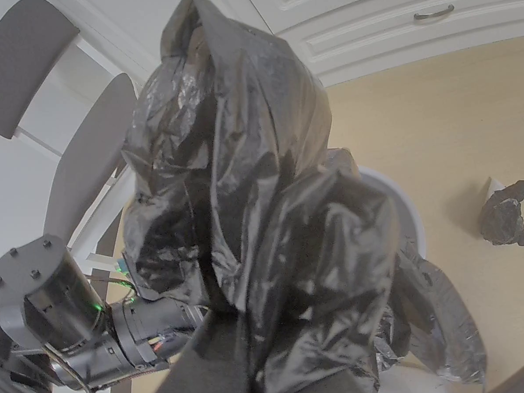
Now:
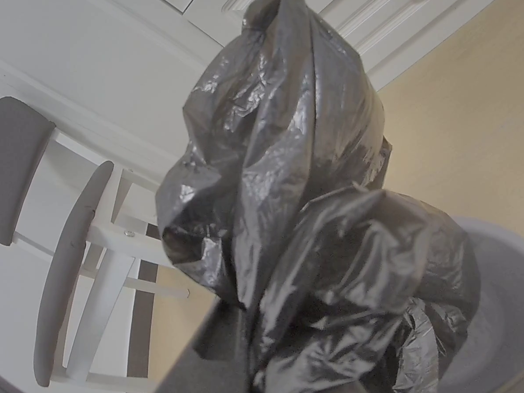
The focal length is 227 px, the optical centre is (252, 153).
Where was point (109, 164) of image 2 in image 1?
[125, 76]
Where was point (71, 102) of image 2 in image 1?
[100, 13]
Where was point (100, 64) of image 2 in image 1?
out of view
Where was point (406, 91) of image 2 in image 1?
[381, 85]
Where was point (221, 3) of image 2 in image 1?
out of view
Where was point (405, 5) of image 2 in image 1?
[405, 24]
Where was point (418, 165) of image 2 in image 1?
[369, 141]
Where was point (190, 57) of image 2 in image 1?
[224, 6]
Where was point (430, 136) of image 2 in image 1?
[384, 124]
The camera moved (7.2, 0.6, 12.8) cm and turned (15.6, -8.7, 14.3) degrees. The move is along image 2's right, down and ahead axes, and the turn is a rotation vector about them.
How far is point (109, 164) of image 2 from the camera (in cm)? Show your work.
Same point in image 1: (125, 76)
Lens distortion: too large to triangulate
Estimated depth ≈ 49.1 cm
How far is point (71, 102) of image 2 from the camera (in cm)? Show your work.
Same point in image 1: (100, 13)
Lens distortion: too large to triangulate
Estimated depth ≈ 46.7 cm
